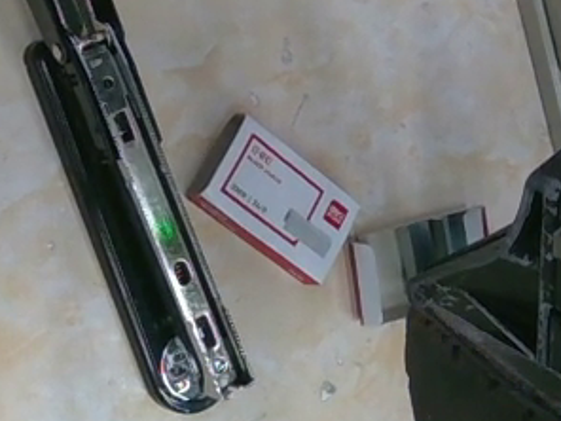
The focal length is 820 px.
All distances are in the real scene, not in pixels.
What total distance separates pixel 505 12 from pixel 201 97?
0.17 meters

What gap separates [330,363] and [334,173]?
0.08 metres

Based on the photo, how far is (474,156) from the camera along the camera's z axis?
15.86 inches

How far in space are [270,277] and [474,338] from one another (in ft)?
0.71

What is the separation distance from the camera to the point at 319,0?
0.35 m

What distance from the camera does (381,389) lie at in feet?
1.24

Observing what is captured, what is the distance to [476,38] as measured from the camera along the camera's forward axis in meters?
0.40

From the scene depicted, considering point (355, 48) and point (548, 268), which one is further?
point (355, 48)

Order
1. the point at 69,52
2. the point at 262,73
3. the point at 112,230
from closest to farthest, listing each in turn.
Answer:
the point at 69,52, the point at 112,230, the point at 262,73

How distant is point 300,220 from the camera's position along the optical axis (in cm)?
33.6

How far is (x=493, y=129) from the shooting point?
40.9cm

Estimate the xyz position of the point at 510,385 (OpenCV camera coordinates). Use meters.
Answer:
(0.029, 0.023, 0.110)

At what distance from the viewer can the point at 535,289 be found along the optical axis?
30.0cm

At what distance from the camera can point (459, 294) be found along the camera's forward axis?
1.104 feet

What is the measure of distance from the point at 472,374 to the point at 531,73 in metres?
0.33

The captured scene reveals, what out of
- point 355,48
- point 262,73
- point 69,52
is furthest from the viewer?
point 355,48

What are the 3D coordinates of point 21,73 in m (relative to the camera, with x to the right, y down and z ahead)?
(-0.092, -0.049, 0.282)

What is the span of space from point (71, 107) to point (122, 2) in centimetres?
4.9

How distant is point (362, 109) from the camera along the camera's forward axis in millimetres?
366

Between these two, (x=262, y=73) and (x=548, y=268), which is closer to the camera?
(x=548, y=268)

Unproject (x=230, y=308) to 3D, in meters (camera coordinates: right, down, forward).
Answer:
(-0.021, 0.040, 0.333)

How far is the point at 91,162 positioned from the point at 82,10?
0.172 feet

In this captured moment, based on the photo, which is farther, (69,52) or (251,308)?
(251,308)
